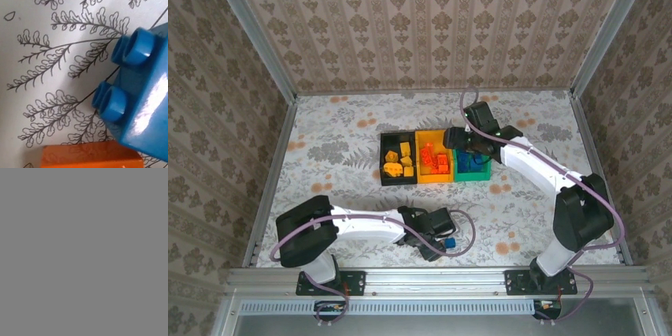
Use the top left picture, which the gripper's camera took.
What's the camera's distance to pixel (x=3, y=54)?
A: 5.2 centimetres B: 8.4 centimetres C: 13.5 centimetres
B
What's the camera's distance to pixel (x=87, y=38)?
A: 4.9 centimetres B: 8.6 centimetres
B
What's the camera's distance to pixel (x=68, y=106)?
A: 4.2 centimetres B: 8.8 centimetres C: 18.4 centimetres
B
What's the camera's distance to pixel (x=141, y=127)?
A: 5.9 centimetres B: 11.3 centimetres
A
What's the camera's distance to pixel (x=50, y=50)?
A: 18.6 centimetres B: 8.5 centimetres C: 3.9 centimetres D: 1.8 centimetres
B
What's the camera's distance to pixel (x=156, y=58)?
A: 5.8 centimetres B: 11.3 centimetres C: 2.9 centimetres D: 1.5 centimetres
A
What is the Euclidean distance between pixel (x=156, y=58) and pixel (x=3, y=54)?
A: 5.2 centimetres B: 7.5 centimetres C: 2.5 centimetres D: 3.6 centimetres
A
Camera distance of pixel (x=73, y=94)?
A: 59.4 centimetres B: 8.7 centimetres C: 31.3 centimetres D: 16.5 centimetres
B
